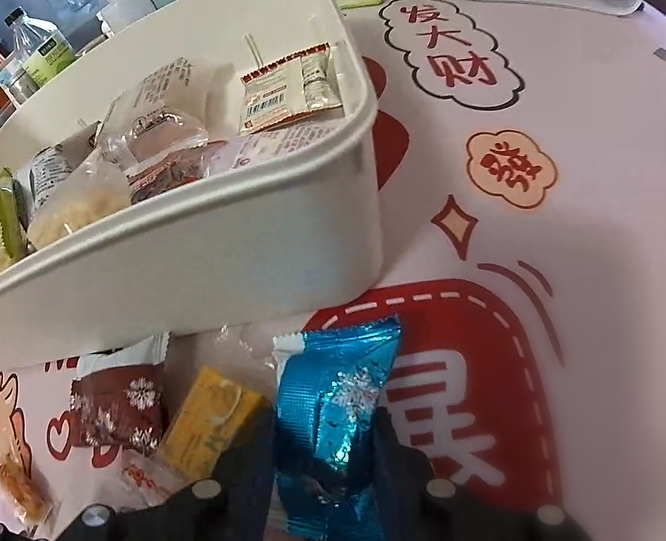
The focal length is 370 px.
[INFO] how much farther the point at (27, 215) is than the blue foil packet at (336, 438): 0.084 m
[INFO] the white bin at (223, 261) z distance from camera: 0.108 m
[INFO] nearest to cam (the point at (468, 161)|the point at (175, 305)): the point at (175, 305)
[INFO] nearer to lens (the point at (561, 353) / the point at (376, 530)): the point at (376, 530)
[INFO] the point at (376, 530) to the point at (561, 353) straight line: 0.096 m
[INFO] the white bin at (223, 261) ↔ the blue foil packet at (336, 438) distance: 0.063 m
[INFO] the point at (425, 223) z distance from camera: 0.165 m
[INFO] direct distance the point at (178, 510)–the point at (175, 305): 0.082 m
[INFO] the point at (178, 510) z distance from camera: 0.062 m
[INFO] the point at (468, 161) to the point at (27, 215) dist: 0.273 m
